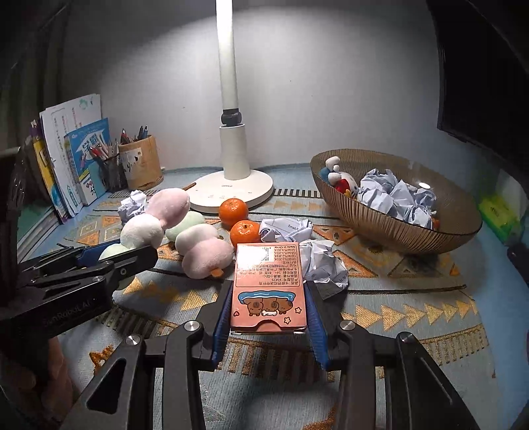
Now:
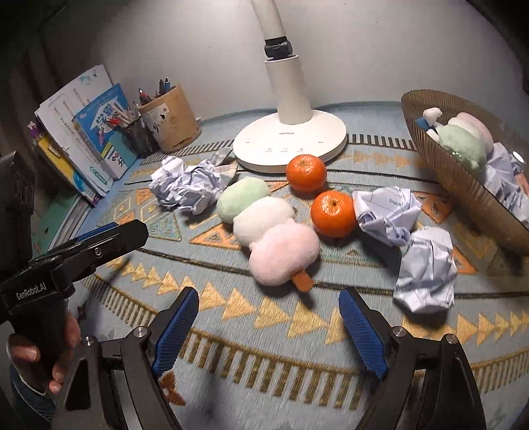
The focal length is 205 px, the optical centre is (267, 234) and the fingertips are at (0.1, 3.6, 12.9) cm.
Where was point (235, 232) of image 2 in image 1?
[176, 247]
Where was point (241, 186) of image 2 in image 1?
[185, 215]
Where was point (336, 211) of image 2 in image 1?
[246, 231]
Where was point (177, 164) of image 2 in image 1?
[141, 197]
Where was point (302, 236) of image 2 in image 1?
[219, 245]
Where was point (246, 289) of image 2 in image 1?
[179, 285]
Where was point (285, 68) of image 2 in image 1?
[233, 134]
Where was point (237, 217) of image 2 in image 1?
[178, 235]
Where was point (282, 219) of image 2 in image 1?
[209, 236]
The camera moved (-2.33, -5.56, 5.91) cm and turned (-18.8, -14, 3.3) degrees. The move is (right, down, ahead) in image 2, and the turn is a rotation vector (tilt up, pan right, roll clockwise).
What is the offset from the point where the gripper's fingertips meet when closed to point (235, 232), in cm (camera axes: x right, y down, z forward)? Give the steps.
Same point in image 1: (176, 247)
Lens distortion: small
Without the rotation = (176, 247) rotated by (18.8, 14, -3.3) degrees = (229, 183)
Shift in y = 183 - 232 = -49 px
Pixels from centre = 183 - 234 = -51 px
Depth = (focal length × move down - pixels from centre × move ahead) / shift = (205 × (-5.56) - (-51) × 5.91) / (-49) = (-1139.8 - (-301.41)) / (-49) = -838.39 / (-49) = 17.1 cm
Right of the camera = (x - centre x) × depth / focal length = (235 - 267) × 17.1 / 205 = -2.7 cm
Down from the camera = (y - centre y) × depth / focal length = (232 - 234) × 17.1 / 205 = -0.2 cm
Offset = (right, down, depth) - fingertips = (-2.7, -0.2, 17.1) - (0.1, 3.6, 12.9) = (-2.8, -3.8, 4.2) cm
Between the fingers? no
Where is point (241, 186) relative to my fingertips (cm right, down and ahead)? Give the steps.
Same point in image 1: (185, 215)
Lens distortion: small
Without the rotation = (185, 215) rotated by (18.8, 14, -3.3) degrees = (232, 150)
Shift in y = 150 - 186 = -36 px
Pixels from centre = 150 - 234 = -84 px
Depth = (focal length × move down - pixels from centre × move ahead) / shift = (205 × (-5.56) - (-84) × 5.91) / (-36) = (-1139.8 - (-496.44)) / (-36) = -643.36 / (-36) = 17.9 cm
Right of the camera = (x - centre x) × depth / focal length = (241 - 267) × 17.9 / 205 = -2.3 cm
Down from the camera = (y - centre y) × depth / focal length = (186 - 234) × 17.9 / 205 = -4.2 cm
Offset = (right, down, depth) - fingertips = (-2.3, -4.2, 17.9) - (0.1, 3.6, 12.9) = (-2.4, -7.8, 5.0) cm
Between the fingers? no
